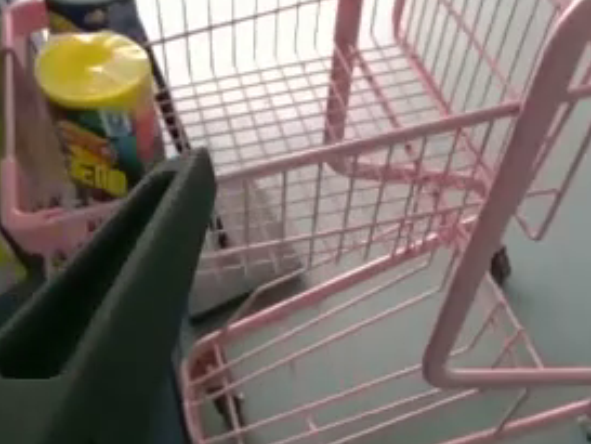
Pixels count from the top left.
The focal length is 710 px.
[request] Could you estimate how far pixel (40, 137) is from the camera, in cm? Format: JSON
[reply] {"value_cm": 67.7}
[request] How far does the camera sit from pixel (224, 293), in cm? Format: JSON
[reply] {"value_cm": 135.0}
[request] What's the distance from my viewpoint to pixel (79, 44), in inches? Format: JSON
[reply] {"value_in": 19.3}
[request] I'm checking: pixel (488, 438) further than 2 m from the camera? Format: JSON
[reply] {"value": false}
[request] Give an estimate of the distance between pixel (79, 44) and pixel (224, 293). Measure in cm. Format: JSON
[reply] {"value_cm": 89.6}
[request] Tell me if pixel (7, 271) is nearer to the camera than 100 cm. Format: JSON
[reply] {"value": true}
